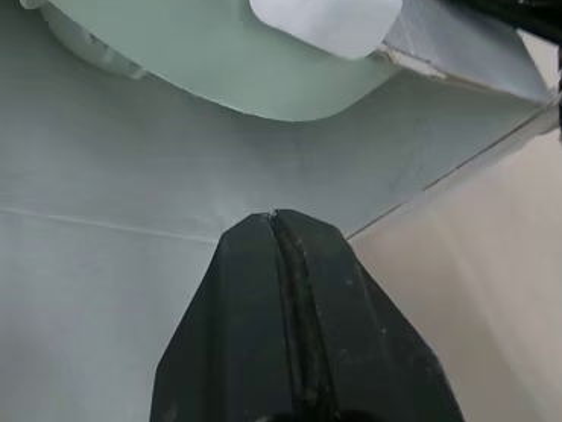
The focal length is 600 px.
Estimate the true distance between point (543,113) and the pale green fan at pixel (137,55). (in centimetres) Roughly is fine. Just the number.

9

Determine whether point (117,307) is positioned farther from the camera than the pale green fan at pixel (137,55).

yes

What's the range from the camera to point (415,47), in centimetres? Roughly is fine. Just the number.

11

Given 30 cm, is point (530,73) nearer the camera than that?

yes

